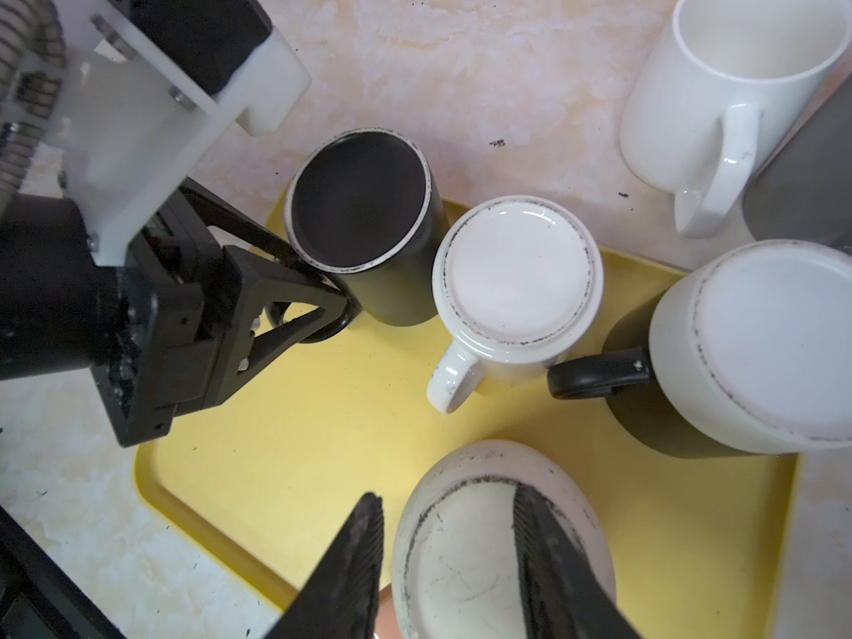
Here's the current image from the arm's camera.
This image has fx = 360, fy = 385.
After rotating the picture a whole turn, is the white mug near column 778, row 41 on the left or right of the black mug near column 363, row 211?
Right
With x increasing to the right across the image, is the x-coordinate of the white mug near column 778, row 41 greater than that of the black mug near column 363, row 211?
Yes
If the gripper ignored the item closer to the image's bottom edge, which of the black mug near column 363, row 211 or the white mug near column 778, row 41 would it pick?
The white mug
